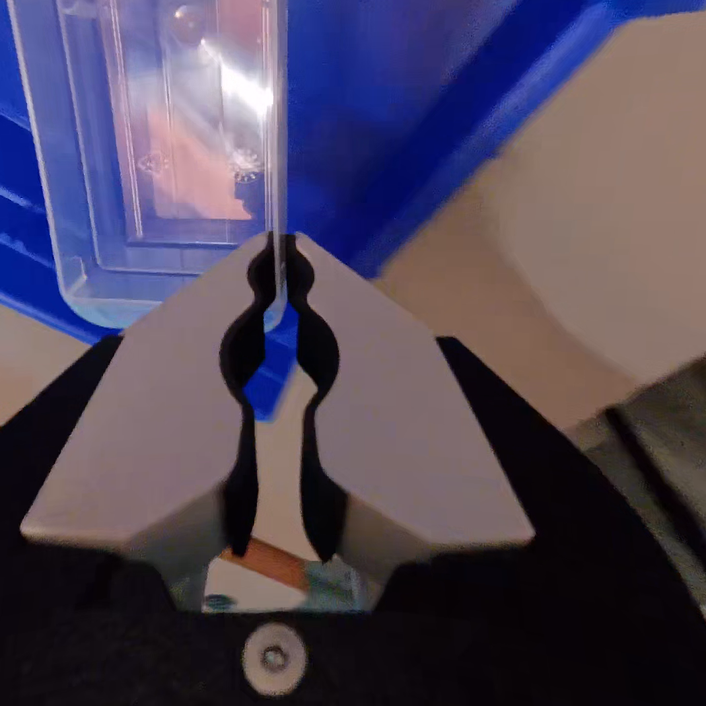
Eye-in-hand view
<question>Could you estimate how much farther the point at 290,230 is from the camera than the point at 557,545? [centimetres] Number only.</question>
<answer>21.8</answer>
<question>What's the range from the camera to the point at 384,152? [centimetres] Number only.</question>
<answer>26.4</answer>
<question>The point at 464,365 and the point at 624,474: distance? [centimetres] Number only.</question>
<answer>188.5</answer>
